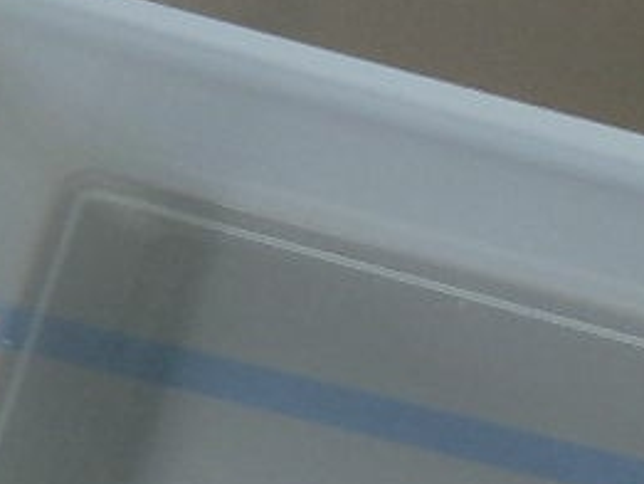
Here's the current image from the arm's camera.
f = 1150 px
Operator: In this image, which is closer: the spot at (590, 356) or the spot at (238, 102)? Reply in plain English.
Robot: Of the two, the spot at (590, 356) and the spot at (238, 102), the one nearest the camera is the spot at (238, 102).
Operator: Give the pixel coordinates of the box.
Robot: (433, 124)
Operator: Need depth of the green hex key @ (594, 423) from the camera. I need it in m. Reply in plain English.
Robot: The camera can't see the green hex key from here.
